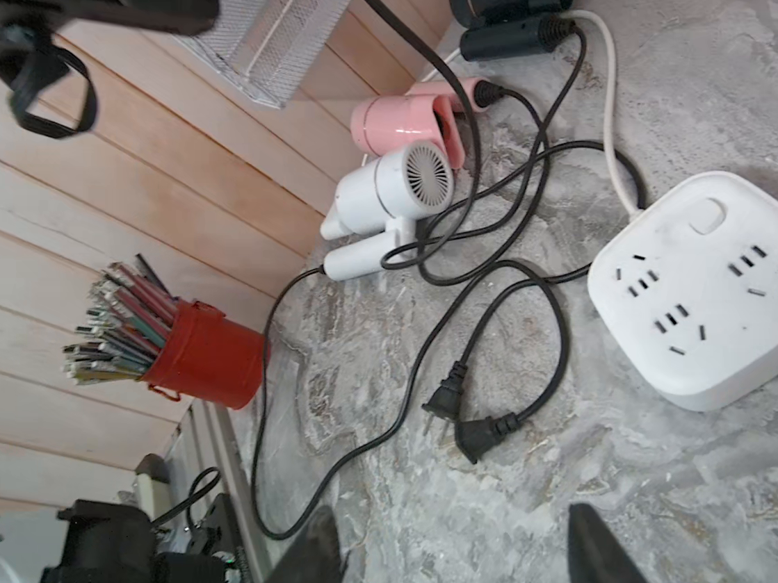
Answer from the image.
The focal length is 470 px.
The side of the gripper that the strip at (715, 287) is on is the right.
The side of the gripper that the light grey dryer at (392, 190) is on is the left.
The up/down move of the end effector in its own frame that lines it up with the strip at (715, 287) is 2.0 cm down.
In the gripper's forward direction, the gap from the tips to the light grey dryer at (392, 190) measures 34.7 cm.
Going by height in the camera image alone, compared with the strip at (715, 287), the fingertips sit lower.
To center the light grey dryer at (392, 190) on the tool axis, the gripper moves 6.2 cm to the left and 4.5 cm down.
